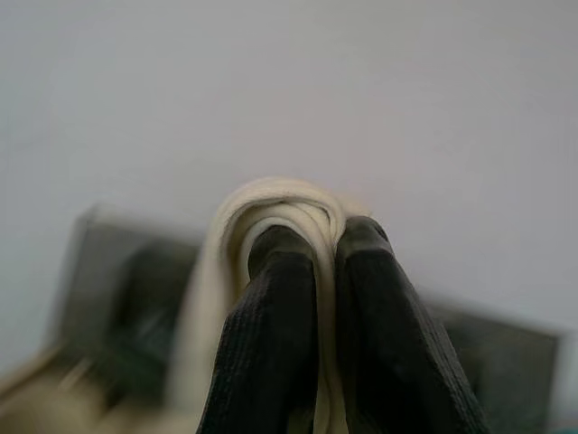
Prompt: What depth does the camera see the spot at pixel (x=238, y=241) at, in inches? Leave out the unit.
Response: 3.6

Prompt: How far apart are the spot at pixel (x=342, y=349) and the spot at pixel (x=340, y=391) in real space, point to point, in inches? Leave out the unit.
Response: 0.4

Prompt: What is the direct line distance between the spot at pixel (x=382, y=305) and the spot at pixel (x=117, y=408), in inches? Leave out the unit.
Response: 13.5

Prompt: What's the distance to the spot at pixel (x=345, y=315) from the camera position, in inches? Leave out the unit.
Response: 2.7

